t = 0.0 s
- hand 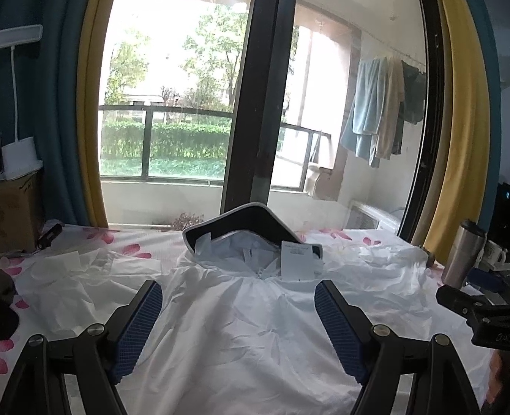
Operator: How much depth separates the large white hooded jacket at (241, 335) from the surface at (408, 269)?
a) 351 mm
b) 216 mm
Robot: b
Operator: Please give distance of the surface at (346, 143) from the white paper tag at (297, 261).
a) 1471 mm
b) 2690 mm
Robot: a
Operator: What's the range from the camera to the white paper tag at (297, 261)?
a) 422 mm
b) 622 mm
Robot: a
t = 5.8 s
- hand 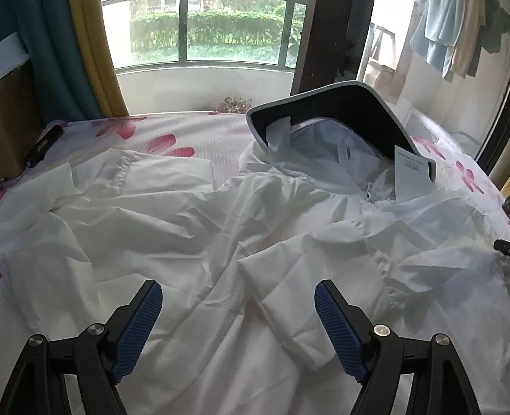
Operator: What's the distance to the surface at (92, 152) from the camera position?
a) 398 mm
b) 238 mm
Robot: b
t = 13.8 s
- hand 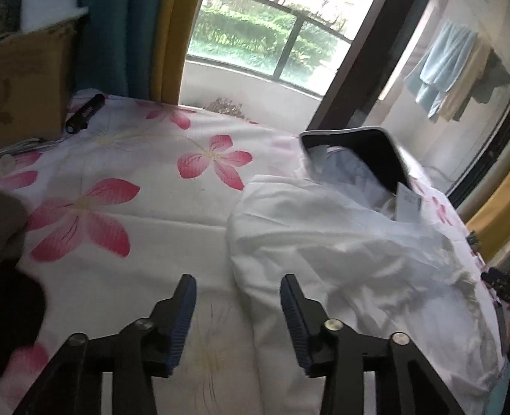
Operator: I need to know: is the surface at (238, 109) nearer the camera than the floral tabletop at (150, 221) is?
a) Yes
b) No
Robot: b
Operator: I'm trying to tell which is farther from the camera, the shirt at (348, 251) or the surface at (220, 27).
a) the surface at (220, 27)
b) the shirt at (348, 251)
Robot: a
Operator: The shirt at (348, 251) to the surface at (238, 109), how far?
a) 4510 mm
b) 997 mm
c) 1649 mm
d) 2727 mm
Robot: c
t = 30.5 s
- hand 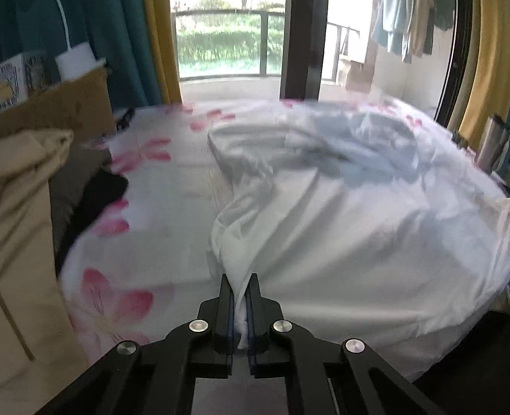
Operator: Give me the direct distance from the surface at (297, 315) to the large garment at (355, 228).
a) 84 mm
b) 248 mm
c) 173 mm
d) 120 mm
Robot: d
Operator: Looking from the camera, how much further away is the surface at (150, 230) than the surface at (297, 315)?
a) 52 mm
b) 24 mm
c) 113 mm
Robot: a
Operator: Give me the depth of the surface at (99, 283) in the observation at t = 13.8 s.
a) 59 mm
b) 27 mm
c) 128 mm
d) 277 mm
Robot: c
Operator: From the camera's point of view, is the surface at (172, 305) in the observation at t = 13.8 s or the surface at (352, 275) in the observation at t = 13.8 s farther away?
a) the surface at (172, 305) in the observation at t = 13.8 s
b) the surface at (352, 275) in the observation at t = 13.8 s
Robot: b
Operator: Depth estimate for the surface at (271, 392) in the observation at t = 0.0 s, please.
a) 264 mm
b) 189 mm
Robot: b
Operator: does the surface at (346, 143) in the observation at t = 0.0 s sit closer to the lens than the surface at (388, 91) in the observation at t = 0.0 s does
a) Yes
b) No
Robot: b
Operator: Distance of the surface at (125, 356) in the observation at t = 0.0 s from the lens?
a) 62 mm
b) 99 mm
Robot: a
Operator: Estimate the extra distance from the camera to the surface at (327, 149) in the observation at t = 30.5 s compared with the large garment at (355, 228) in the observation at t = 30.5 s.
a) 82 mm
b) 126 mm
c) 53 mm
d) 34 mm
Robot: a
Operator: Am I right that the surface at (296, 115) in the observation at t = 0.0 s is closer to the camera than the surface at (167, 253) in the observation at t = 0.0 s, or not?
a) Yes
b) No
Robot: b
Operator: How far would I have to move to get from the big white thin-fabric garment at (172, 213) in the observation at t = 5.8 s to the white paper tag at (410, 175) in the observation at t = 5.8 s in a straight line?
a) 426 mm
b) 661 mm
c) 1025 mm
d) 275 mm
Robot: d
